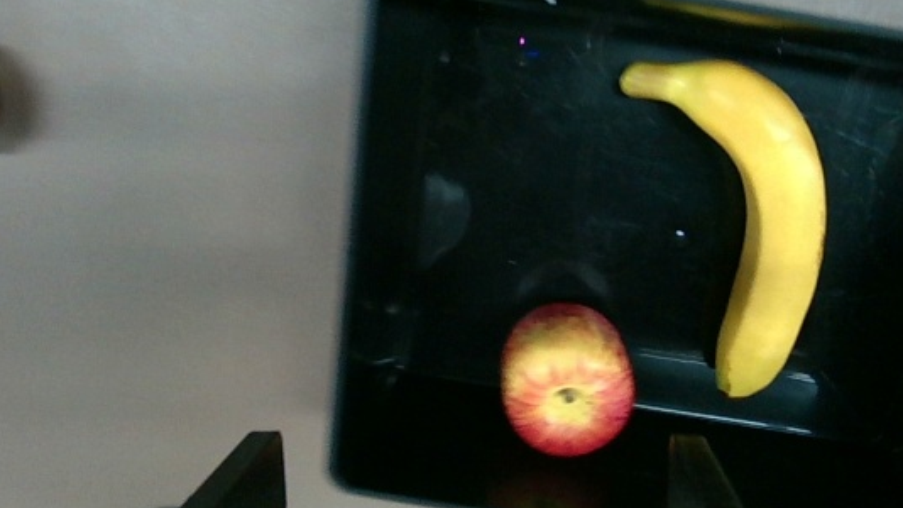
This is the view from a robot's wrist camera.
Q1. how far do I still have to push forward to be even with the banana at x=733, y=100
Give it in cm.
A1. 15.8cm

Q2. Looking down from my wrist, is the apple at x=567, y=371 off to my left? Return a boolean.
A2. False

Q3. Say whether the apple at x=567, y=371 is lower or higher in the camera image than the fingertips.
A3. Higher

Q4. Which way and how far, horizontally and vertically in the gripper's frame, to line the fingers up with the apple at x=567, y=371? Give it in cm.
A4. 3.4cm to the right / 2.4cm down

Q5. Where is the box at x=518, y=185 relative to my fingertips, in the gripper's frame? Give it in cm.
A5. 1.0cm to the right / 6.5cm up / 20.3cm forward

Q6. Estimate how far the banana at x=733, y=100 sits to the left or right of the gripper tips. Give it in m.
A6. 0.113m to the right

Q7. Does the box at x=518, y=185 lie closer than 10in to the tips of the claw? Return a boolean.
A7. True

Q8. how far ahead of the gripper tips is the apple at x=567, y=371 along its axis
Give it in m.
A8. 0.155m

